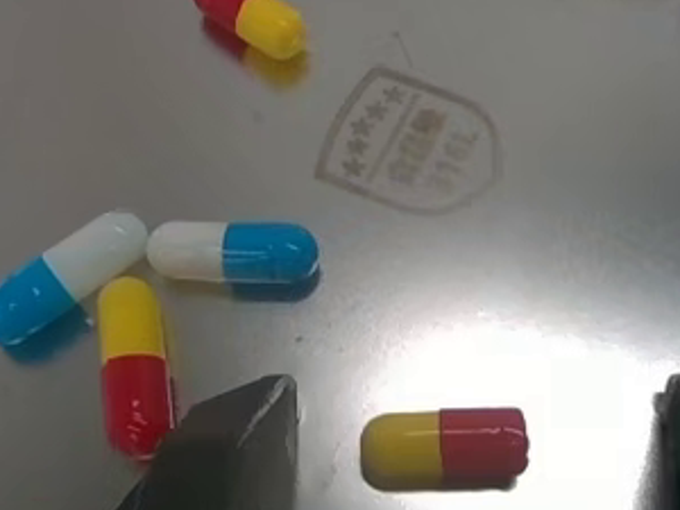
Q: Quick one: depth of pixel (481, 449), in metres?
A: 0.098 metres, roughly.
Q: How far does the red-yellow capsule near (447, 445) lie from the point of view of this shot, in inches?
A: Somewhere near 3.9 inches.
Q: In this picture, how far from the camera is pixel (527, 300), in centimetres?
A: Somewhere near 10.9 centimetres.
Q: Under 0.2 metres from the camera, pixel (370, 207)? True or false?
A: true
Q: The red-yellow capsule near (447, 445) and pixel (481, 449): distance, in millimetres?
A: Looks like 4 millimetres.
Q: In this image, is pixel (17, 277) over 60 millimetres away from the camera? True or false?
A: true
